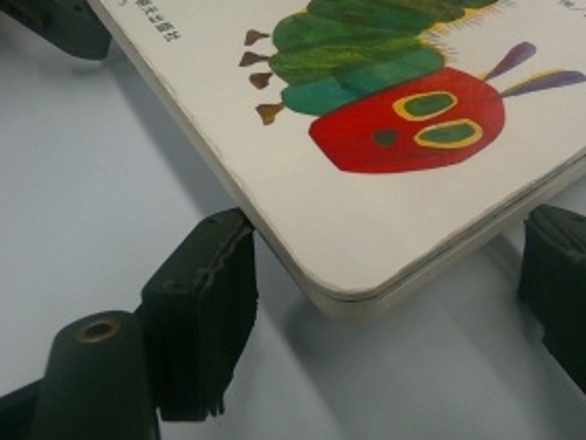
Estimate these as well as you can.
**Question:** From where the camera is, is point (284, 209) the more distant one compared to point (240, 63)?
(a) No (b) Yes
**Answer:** a

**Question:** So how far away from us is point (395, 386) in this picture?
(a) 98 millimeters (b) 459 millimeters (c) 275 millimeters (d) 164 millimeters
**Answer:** a

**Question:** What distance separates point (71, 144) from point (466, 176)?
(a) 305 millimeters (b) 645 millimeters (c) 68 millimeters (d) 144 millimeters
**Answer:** d

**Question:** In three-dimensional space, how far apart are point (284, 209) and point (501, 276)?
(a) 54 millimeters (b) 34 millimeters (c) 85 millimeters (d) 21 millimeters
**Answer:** a

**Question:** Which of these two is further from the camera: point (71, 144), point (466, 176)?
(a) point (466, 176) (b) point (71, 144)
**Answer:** b

